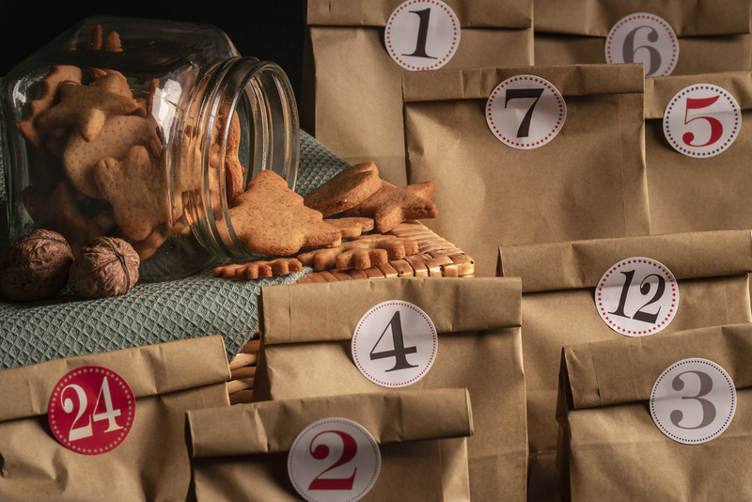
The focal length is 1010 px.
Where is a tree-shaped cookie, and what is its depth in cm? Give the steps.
Pixel: (277, 218)
Edges: (235, 200), (332, 242)
Apparent size = √((332 − 235)² + (242 − 200)²) = 106 px
True size ≈ 5.1 cm
Depth = focal length × true size / apparent size = 1010 × 5.1 / 106 = 48.6 cm
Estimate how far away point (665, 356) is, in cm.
41.6
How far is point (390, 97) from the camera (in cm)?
57.1
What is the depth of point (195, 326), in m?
0.435
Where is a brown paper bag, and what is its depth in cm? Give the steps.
Pixel: (530, 178)
Edges: (408, 155), (643, 164)
Apparent size = √((643 − 408)² + (164 − 155)²) = 235 px
True size ≈ 11.7 cm
Depth = focal length × true size / apparent size = 1010 × 11.7 / 235 = 50.3 cm
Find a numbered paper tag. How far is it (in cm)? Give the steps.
Pixel: (91, 410)
Edges: (70, 448), (113, 371)
Apparent size = √((113 − 70)² + (448 − 371)²) = 88 px
True size ≈ 3.4 cm
Depth = focal length × true size / apparent size = 1010 × 3.4 / 88 = 39.0 cm
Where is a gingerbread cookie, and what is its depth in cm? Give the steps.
Pixel: (359, 254)
Edges: (300, 261), (416, 246)
Apparent size = √((416 − 300)² + (261 − 246)²) = 117 px
True size ≈ 5.5 cm
Depth = focal length × true size / apparent size = 1010 × 5.5 / 117 = 47.5 cm
